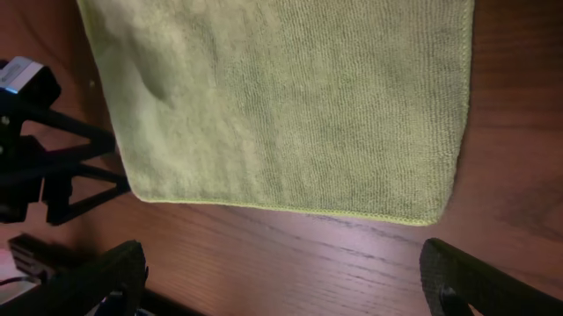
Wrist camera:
vertical offset of the green cloth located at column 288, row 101 from the tool axis in the end effector's frame?
Answer:
2.5 cm up.
Please estimate how far the green cloth lies ahead of the gripper tips along its pointing axis.
Answer:
12.0 cm.
Looking at the image, how far left or right of the fingertips is the green cloth?
Answer:
0.6 cm right.
